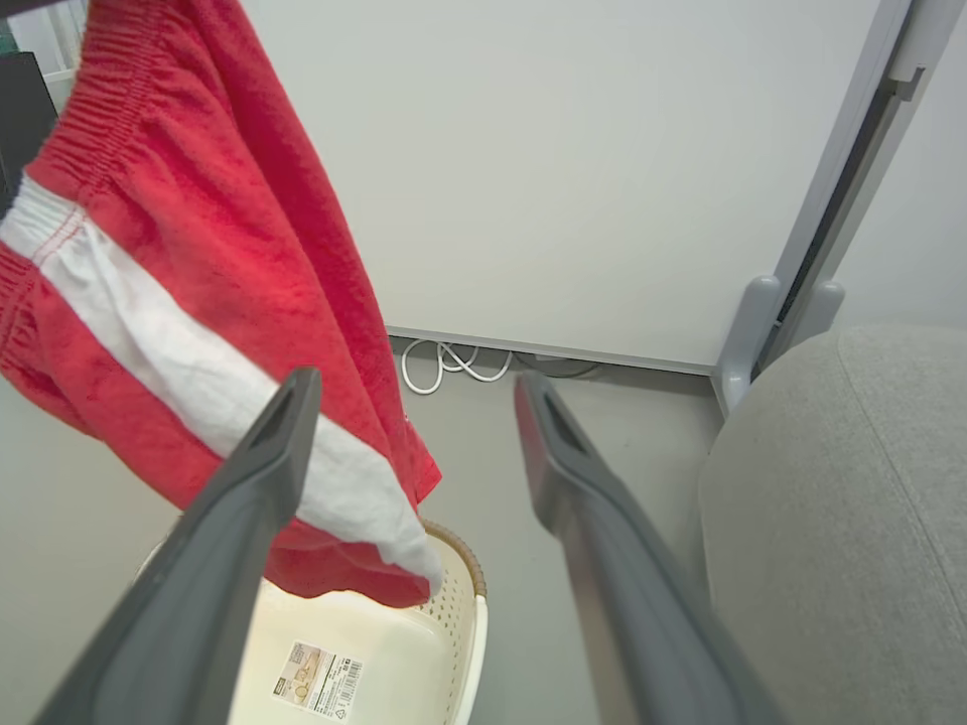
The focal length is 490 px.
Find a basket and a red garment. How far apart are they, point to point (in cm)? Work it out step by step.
Basket: at (351, 661), depth ≈ 51.4 cm
Red garment: at (171, 283), depth ≈ 12.7 cm
Offset in the image plane ≈ 33.9 cm
Depth offset = 51.4 - 12.7 = 38.7 cm
Distance = sqrt(offset in the image plane^2 + depth offset^2) = sqrt(33.9^2 + 38.7^2) = 51.4 cm
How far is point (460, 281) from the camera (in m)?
0.790
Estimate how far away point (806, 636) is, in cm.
28.6
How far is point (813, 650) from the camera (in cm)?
27.5
